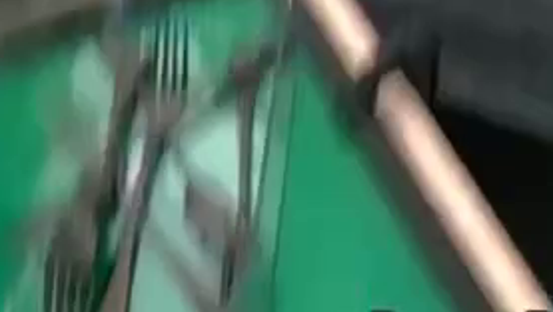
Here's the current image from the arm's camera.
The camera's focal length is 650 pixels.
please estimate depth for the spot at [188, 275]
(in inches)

15.0 in.

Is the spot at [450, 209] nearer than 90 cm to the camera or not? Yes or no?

Yes.

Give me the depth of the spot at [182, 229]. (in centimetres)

39.9 cm.

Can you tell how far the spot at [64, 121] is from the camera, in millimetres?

461 mm.

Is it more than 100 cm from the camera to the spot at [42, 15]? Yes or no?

No.

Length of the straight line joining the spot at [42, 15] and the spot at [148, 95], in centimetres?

10.2 cm.

